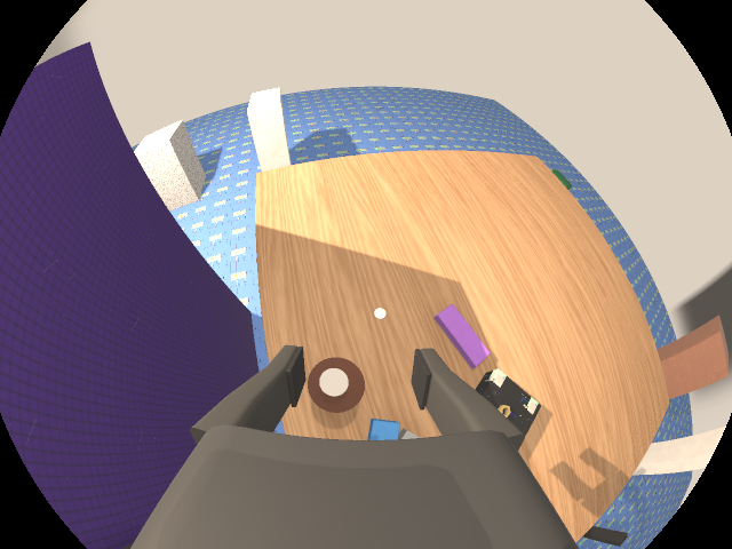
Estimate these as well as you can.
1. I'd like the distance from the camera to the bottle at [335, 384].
approximately 0.231 m
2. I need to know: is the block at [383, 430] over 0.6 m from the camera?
no
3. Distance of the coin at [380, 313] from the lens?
approximately 0.425 m
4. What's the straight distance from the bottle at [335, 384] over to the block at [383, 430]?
approximately 0.137 m
